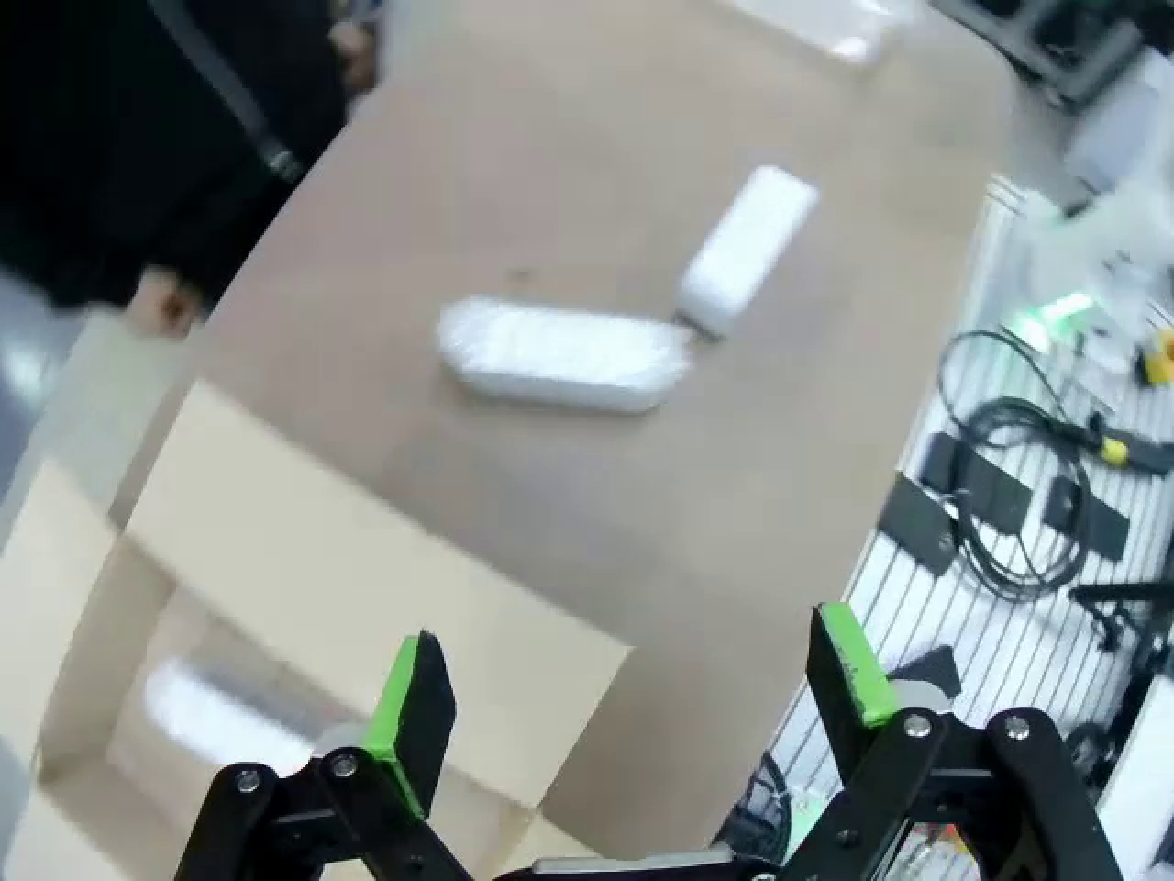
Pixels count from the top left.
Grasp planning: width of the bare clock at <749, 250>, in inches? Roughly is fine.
2in.
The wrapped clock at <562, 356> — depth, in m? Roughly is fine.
0.45m.
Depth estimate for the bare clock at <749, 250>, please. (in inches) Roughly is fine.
19in.
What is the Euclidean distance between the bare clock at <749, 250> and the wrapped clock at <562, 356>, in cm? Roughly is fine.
16cm.
